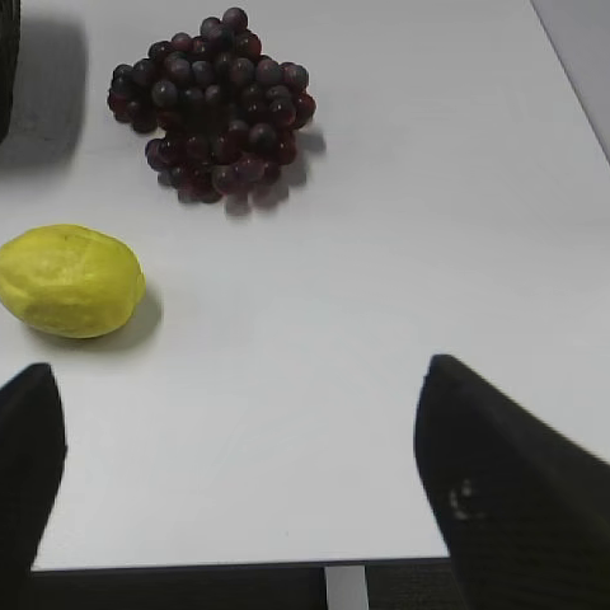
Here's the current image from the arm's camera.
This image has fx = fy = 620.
Question: how far forward along the approach axis is the grape relative to the finger tips
I need it in centimetres. Round it. Write numbers in words.
Answer: Thirty-four centimetres.

